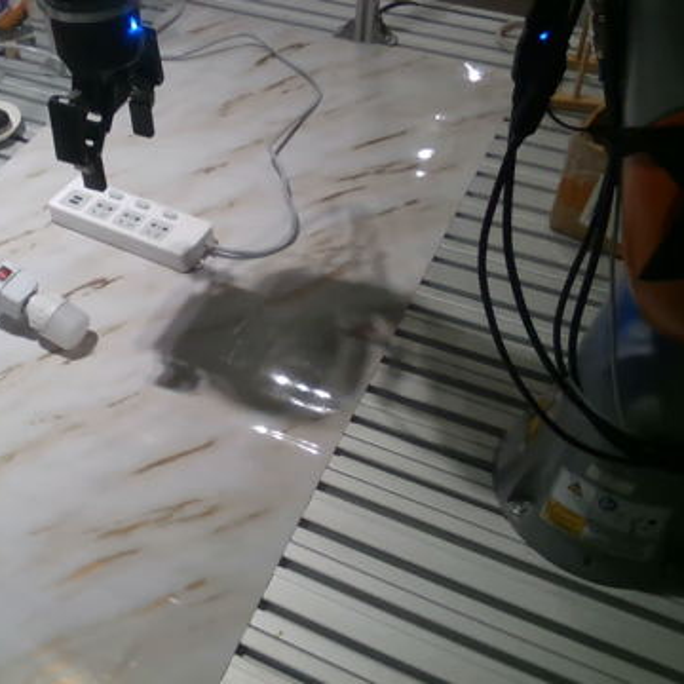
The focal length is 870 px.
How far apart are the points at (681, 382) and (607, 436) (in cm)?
6.7
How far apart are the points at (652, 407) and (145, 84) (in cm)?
51.3
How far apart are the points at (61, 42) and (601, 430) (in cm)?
53.6
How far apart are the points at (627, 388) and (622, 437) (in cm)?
3.9
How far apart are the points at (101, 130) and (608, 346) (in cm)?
45.9
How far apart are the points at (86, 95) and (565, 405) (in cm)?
47.6
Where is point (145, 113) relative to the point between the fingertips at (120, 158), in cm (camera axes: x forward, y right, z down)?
0.3, 2.4, -4.5
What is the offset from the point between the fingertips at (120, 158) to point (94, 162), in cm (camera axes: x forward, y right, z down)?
-5.4, -1.7, 1.5
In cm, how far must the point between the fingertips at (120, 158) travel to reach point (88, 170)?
6.3
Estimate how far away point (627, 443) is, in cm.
67.4
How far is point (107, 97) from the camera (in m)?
0.761
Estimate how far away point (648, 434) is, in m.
0.663
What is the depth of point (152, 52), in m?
0.812
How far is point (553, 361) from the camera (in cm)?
73.8
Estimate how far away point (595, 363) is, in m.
0.690
